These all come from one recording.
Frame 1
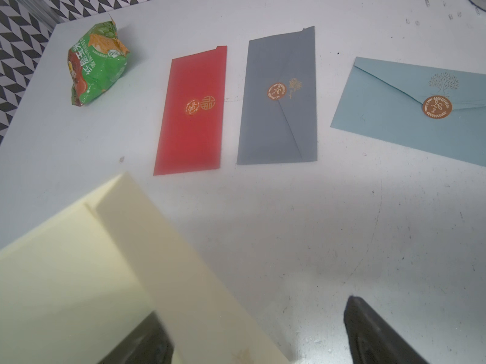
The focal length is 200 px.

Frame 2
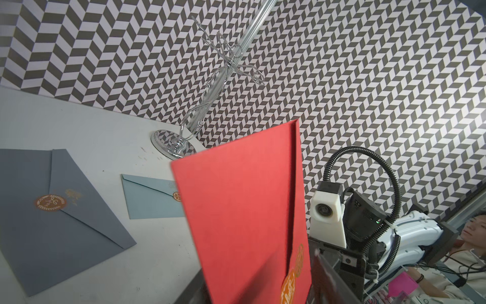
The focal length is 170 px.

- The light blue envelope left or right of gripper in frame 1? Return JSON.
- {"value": "right"}
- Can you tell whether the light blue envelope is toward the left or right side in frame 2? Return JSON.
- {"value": "left"}
